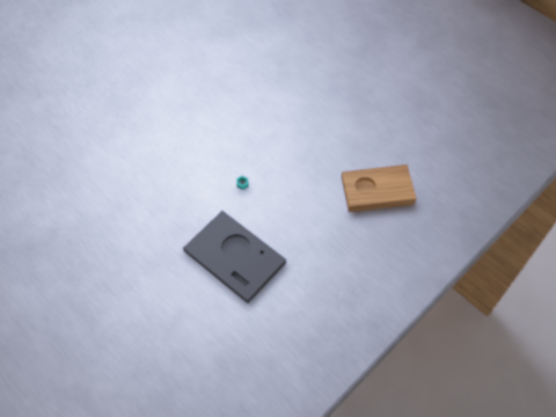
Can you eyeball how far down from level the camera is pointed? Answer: 59 degrees
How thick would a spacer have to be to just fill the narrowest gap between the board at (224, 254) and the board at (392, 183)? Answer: 0.08m
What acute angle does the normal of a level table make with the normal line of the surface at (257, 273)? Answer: 0 degrees
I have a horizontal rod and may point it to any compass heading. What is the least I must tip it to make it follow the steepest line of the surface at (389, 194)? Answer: 0 degrees
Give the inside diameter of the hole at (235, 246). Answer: 0.03m
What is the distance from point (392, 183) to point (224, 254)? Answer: 0.19m
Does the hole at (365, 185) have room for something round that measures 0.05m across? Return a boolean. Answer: False
